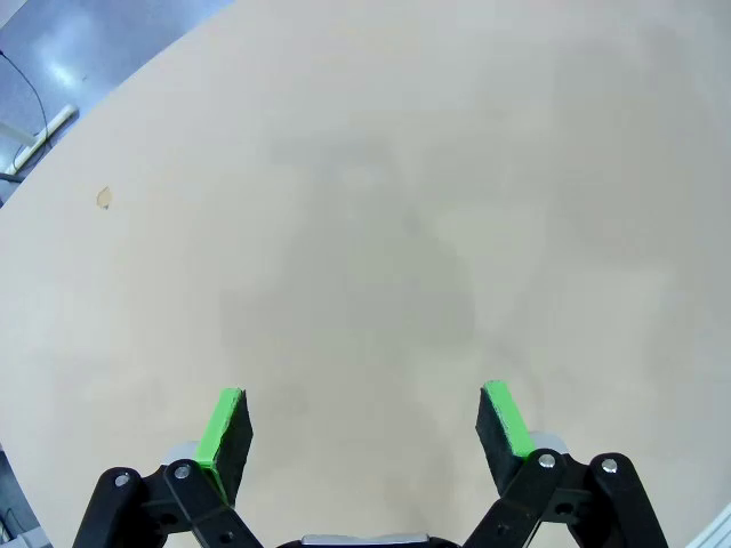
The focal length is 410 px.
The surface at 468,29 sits 27.3 cm from the camera.
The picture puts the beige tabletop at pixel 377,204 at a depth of 26.3 cm.
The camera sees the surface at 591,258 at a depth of 24.4 cm.
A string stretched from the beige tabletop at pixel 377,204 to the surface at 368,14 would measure 16.5 cm.
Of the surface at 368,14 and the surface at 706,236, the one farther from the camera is the surface at 368,14.
